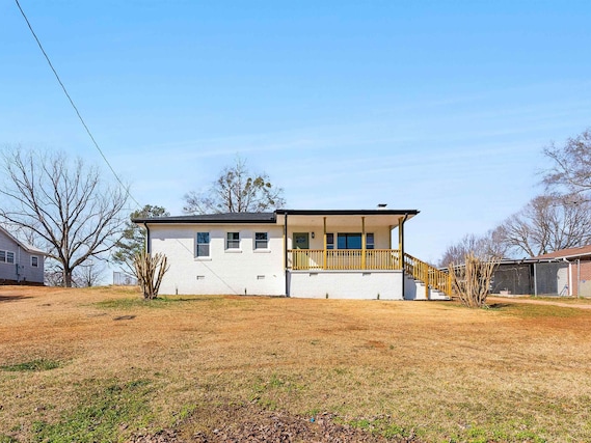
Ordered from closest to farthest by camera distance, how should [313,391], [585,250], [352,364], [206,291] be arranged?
[313,391] < [352,364] < [206,291] < [585,250]

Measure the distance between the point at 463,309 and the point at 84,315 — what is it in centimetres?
1141

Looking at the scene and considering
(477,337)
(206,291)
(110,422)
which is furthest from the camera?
(206,291)

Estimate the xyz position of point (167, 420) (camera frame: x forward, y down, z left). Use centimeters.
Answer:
(521, 205, 132)

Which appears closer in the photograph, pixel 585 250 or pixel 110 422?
pixel 110 422

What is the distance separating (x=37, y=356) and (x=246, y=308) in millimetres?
7838

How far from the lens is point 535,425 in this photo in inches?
204

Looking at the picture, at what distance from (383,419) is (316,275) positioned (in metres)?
16.8

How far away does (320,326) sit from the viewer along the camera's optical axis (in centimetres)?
1166

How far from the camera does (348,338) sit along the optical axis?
9.94 metres

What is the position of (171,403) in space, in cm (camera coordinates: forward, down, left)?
(572, 205, 140)

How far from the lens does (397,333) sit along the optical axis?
1073 centimetres

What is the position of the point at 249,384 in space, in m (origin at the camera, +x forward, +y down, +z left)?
(6.48, 2.08, 0.58)

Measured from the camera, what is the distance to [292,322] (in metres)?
12.3

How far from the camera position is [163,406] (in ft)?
18.4

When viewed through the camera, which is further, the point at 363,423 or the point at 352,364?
the point at 352,364

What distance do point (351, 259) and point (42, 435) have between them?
18.2 metres

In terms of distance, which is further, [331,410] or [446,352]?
[446,352]

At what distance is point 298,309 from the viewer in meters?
15.5

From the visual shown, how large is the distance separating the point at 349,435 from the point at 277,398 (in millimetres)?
1262

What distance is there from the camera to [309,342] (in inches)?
368

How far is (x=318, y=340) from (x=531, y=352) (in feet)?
12.3

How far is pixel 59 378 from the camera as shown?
6638 mm
